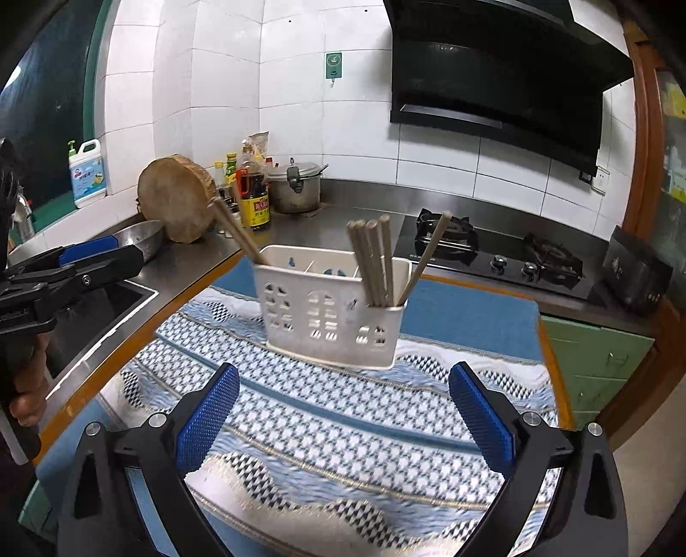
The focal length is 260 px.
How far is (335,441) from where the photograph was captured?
0.266 m

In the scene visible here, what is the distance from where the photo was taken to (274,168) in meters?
1.004

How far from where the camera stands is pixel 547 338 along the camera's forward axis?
1.324ft

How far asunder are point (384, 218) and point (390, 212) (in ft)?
3.030

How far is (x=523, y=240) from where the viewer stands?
0.824 metres

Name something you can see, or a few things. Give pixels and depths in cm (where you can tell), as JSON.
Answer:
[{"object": "sink", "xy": [99, 309]}, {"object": "holder", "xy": [332, 315], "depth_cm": 31.8}]

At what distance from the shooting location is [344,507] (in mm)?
200

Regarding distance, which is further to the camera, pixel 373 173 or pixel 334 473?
pixel 373 173

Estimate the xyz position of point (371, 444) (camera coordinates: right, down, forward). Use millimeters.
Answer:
(34, 173, 262)

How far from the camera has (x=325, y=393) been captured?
32.0 cm

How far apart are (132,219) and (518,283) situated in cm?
133.9

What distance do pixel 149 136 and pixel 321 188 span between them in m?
0.812

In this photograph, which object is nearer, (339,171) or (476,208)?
(476,208)

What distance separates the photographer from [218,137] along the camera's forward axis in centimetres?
81.9

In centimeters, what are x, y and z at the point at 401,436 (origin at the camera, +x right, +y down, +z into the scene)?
(6.9, 16.9, 26.9)

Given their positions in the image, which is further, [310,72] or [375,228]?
[310,72]

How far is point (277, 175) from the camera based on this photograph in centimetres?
90.5

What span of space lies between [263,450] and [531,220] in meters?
1.174
